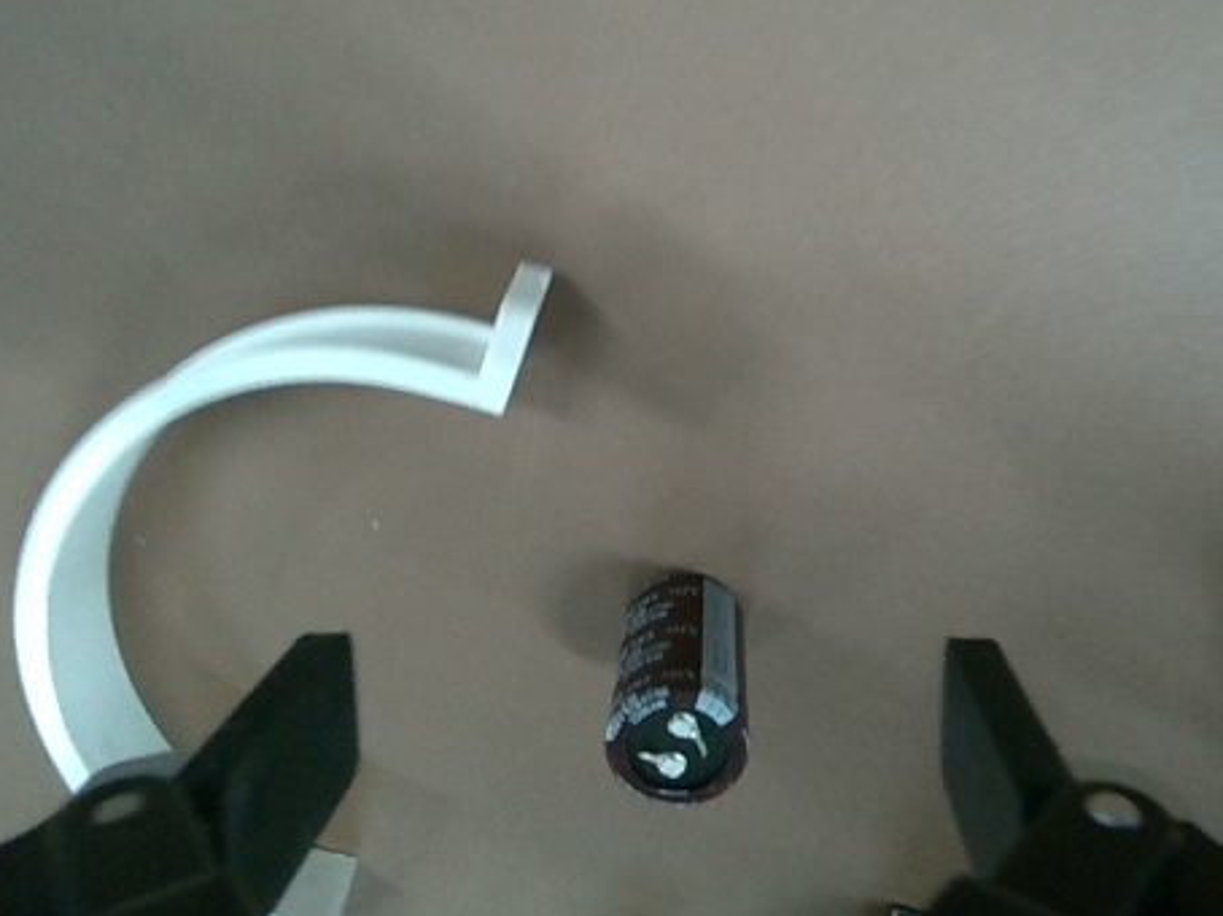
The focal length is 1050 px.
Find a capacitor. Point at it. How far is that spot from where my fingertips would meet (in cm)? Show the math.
Where the fingertips would meet: at (648, 700), depth ≈ 16.4 cm
Capacitor: at (680, 709), depth ≈ 20.9 cm
Forward = object depth − fingertip depth = 20.9 − 16.4 = 4.5 cm
Right of the fingertips ≈ 0.3 cm
Down from the fingertips ≈ 1.9 cm
Total distance = √(forward² + right² + down²) = √(4.5² + 0.3² + 1.9²) = 4.9 cm
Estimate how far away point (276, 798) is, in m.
0.125
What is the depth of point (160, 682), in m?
0.259
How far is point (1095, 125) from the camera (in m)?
0.221
